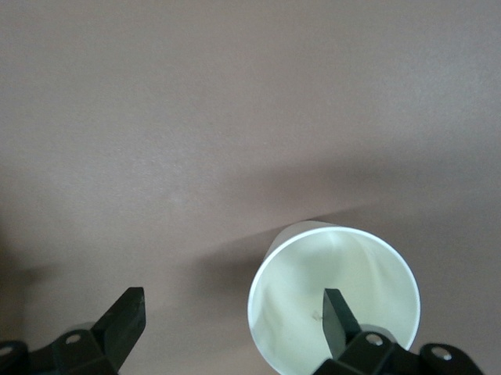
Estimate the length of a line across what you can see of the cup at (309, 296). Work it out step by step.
Physical size: about 7.9 cm
Edges: (247, 313), (410, 270)
Size in pixels = sqrt((410 - 247)^2 + (313 - 270)^2) = 169 px
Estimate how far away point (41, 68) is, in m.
0.22
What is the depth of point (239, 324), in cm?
22.2
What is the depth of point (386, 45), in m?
0.21
